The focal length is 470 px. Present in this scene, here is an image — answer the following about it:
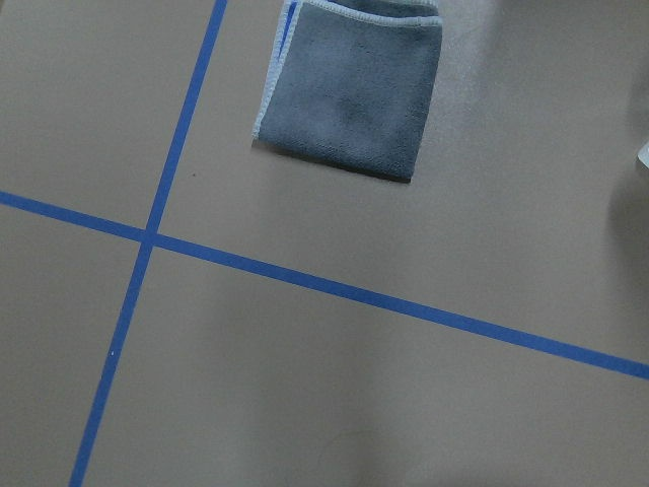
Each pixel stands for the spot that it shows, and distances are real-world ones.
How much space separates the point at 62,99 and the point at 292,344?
0.273 meters

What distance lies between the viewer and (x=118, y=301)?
1.189 feet

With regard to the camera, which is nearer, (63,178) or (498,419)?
(498,419)

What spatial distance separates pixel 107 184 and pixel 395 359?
0.857 feet

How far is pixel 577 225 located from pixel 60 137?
0.405 meters

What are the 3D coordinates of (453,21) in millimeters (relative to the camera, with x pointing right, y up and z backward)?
(98, 169, -359)

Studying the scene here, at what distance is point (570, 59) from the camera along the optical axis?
1.141 feet

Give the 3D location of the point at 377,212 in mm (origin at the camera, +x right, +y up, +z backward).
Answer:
(39, 22, -351)

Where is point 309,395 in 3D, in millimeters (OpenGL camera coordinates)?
(-12, -112, -343)

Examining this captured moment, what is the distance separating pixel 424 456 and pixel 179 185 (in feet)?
0.889

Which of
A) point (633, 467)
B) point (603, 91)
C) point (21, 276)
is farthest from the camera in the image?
point (21, 276)

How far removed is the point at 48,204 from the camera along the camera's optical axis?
1.230ft

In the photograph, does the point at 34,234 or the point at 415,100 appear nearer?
the point at 415,100

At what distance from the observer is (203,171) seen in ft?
1.200

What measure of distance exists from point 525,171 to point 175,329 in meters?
0.286

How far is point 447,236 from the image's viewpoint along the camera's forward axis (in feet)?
1.129

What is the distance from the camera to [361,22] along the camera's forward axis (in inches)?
13.97

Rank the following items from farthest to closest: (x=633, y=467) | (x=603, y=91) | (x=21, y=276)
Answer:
(x=21, y=276) → (x=603, y=91) → (x=633, y=467)

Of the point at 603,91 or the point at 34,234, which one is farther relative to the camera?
the point at 34,234

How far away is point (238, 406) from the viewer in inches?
13.66

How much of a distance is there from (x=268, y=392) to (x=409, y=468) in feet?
0.373

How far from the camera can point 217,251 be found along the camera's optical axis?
35.9 cm

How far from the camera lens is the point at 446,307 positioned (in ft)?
1.115
